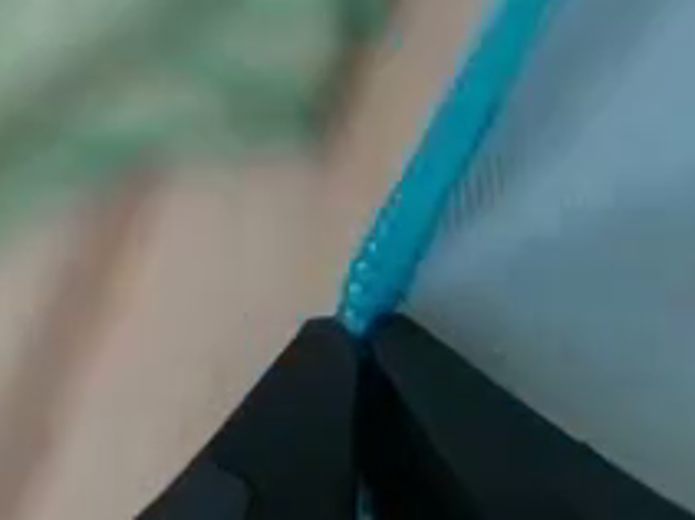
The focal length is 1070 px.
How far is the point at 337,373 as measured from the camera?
90mm

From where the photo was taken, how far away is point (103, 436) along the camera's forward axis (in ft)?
0.999

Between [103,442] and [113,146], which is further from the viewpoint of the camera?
[113,146]

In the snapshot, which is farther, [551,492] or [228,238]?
[228,238]

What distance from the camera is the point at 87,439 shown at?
30.6 cm

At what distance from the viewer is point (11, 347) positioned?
0.334 meters

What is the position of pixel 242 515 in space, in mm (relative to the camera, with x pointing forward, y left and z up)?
(66, 7, -15)

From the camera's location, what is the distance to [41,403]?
319 millimetres

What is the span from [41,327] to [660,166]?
0.194 meters

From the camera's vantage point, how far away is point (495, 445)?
7.7 centimetres

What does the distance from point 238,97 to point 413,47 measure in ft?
0.176

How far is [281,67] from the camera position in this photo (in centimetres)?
30.8

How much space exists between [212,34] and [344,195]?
0.071 metres

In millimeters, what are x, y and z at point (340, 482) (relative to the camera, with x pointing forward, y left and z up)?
(71, 1, -14)

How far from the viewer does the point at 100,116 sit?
0.346 metres

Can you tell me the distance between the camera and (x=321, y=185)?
0.996ft

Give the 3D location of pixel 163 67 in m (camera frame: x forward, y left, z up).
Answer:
(0.336, 0.060, 0.062)

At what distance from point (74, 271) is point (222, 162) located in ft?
0.196

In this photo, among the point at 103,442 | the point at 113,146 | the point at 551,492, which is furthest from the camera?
the point at 113,146

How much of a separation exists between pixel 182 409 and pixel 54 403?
48 millimetres

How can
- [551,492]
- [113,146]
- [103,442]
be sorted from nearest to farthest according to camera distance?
[551,492] → [103,442] → [113,146]

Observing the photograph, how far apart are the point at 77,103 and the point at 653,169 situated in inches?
7.75
